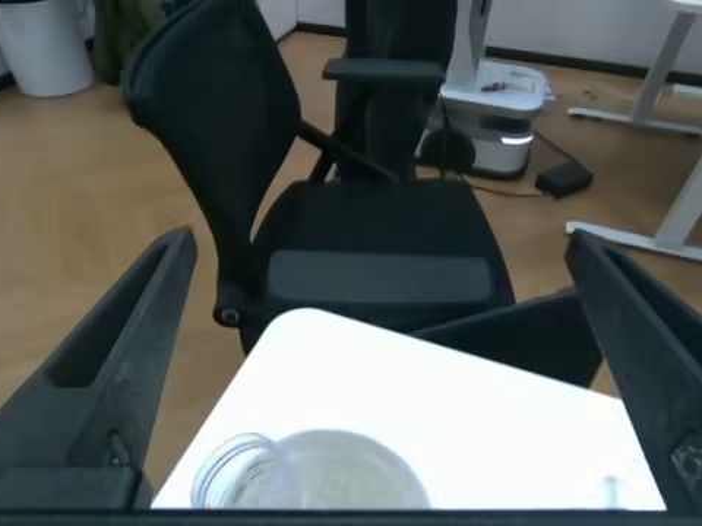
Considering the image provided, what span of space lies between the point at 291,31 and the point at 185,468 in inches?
124.65

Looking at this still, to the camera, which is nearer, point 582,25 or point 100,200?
point 100,200

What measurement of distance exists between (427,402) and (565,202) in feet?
5.21

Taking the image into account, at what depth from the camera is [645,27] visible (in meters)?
2.48

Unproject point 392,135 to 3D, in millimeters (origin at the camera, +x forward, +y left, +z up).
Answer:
(1297, -114, 351)

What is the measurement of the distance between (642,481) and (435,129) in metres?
1.60

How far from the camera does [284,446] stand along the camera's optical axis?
17.4 cm

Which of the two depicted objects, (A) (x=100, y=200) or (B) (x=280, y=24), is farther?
(B) (x=280, y=24)

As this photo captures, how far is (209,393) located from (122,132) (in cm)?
139.9

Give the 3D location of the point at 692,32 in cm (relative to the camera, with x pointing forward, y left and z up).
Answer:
(242.1, -175.1, 118.1)

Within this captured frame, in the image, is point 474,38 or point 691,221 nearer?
point 691,221

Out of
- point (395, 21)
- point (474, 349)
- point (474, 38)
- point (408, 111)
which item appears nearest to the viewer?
point (474, 349)

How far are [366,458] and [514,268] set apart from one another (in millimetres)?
1336

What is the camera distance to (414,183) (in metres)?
0.96

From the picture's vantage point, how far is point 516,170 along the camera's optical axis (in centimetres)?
173.7

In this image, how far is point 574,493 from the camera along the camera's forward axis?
252 millimetres

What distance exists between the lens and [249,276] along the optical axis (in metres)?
0.52

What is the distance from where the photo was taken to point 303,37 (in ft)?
9.62

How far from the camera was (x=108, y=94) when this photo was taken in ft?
7.39

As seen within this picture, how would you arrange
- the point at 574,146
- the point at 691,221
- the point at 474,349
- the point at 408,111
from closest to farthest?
the point at 474,349 < the point at 408,111 < the point at 691,221 < the point at 574,146

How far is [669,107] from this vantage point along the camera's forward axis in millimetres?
2300

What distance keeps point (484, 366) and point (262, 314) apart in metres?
0.28

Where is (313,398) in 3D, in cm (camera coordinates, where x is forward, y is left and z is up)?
(28.9, 2.3, -8.3)
